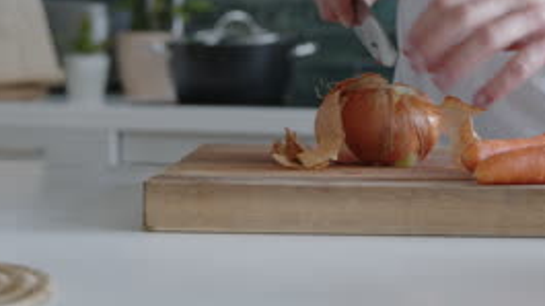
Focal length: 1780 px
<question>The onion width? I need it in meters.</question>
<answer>0.07 m</answer>
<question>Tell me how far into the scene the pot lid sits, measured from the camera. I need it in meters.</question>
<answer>2.96 m</answer>
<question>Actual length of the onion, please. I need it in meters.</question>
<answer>0.10 m</answer>
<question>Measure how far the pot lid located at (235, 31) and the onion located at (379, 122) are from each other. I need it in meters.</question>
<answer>1.46 m</answer>
